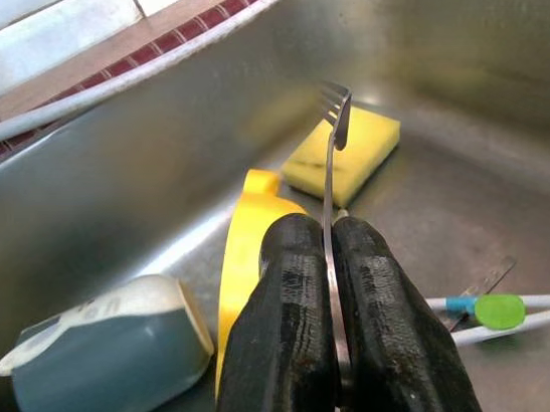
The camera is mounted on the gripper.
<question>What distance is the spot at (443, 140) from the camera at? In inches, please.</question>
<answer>13.6 inches</answer>
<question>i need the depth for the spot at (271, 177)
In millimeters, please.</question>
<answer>263 millimeters</answer>
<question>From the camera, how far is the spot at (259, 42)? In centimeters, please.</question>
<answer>30.9 centimeters</answer>
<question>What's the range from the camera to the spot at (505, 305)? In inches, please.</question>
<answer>8.7 inches</answer>
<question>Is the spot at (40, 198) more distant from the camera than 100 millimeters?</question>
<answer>yes</answer>
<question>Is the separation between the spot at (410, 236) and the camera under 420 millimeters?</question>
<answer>yes</answer>
